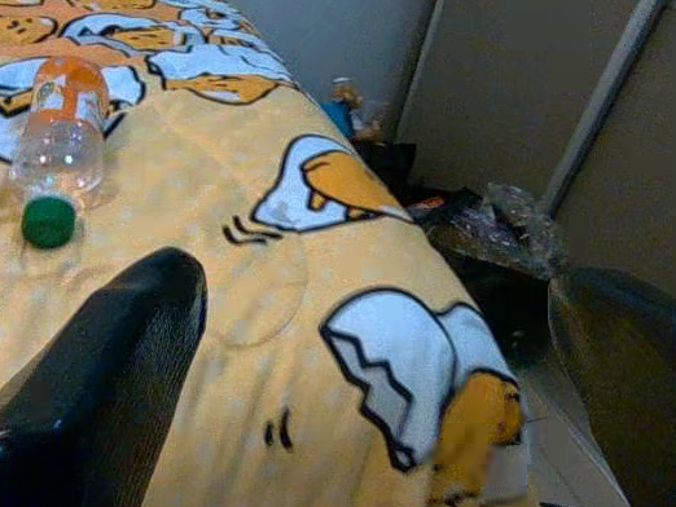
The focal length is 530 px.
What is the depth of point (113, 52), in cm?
61.1
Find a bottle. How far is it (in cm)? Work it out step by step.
Pixel: (57, 168)
Edges: (19, 142), (102, 165)
Span in pixels = sqrt((102 - 19)^2 + (165 - 142)^2) = 86 px
Real span: about 5.6 cm
Depth = focal length * real span / span in pixels = 530 * 5.6 / 86 = 34.5 cm
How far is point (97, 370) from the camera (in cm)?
6.2
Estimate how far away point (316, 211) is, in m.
0.42
